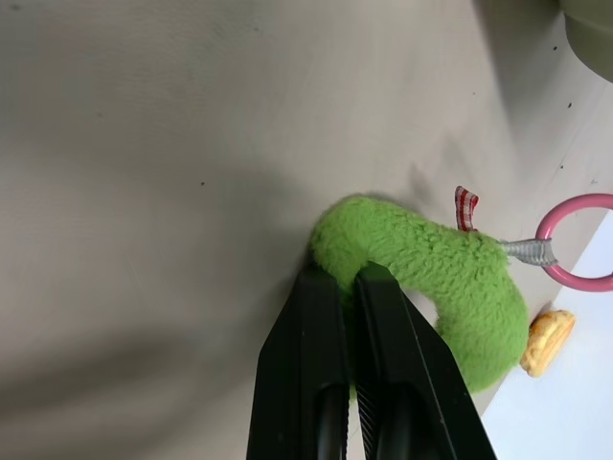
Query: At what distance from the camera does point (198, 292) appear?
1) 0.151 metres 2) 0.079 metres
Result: 2
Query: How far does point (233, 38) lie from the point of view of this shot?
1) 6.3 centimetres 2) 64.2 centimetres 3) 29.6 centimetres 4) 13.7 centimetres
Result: 1
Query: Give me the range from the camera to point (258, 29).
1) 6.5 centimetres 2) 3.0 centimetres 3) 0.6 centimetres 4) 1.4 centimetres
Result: 1
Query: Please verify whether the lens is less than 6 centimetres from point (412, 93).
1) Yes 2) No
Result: 2
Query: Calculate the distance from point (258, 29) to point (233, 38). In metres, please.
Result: 0.005 metres.
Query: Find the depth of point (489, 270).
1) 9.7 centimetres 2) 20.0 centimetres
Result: 1
